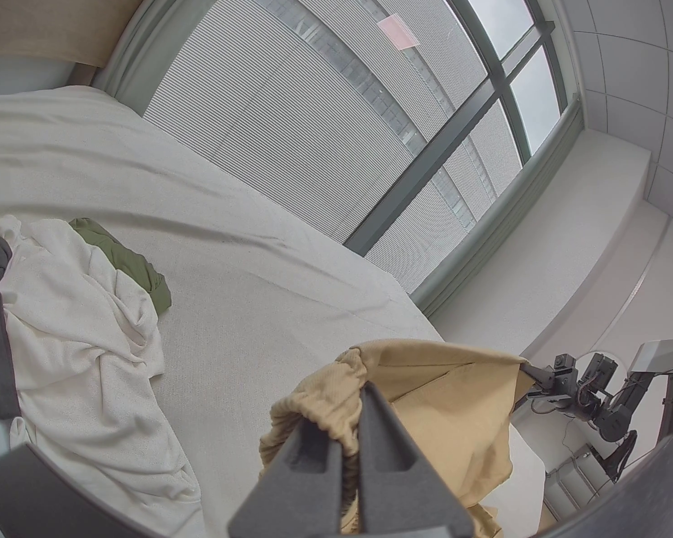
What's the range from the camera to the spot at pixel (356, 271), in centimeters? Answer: 104.8 cm
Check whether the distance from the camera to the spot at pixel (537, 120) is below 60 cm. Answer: no
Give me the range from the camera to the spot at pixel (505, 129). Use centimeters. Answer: 138.3 cm
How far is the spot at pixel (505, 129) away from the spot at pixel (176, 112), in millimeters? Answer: 2164 mm
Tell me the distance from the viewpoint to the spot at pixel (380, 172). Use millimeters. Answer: 1354 mm
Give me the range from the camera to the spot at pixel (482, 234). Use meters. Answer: 1.652 m
